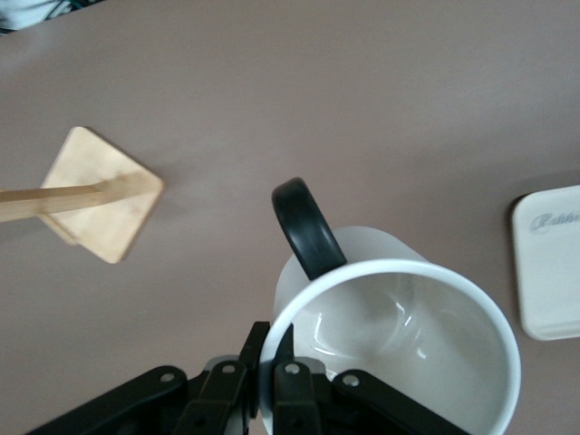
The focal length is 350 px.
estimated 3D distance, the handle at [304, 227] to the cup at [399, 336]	12 cm
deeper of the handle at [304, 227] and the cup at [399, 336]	the cup
